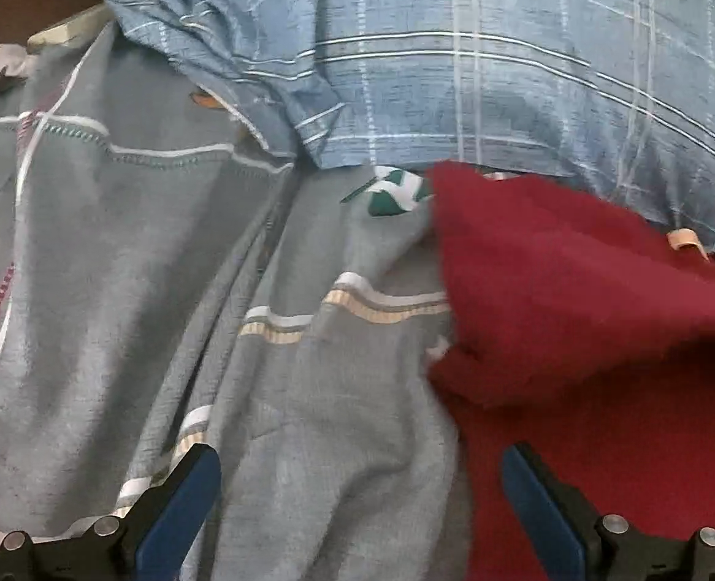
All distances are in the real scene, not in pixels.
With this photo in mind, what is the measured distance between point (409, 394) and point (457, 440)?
0.028 metres

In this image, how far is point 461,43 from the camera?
24.6cm

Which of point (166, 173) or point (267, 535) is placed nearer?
point (267, 535)

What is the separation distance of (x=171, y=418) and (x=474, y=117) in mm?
289

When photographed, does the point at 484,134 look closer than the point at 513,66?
No

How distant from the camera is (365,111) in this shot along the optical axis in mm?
303

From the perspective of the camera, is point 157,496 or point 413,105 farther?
point 413,105

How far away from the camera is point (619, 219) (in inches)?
9.36

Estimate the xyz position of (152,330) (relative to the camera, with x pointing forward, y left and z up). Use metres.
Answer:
(0.164, 0.096, -0.016)

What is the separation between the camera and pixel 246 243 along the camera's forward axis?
0.230 metres

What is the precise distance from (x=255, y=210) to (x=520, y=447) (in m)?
0.215

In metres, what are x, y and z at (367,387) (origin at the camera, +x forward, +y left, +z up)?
(0.161, -0.004, -0.041)

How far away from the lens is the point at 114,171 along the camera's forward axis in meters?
0.179

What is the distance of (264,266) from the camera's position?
22.2cm

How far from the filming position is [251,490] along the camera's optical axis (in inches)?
5.21

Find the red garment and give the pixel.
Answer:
(632, 364)

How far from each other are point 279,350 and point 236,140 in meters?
0.161

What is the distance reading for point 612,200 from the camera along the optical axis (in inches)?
10.96
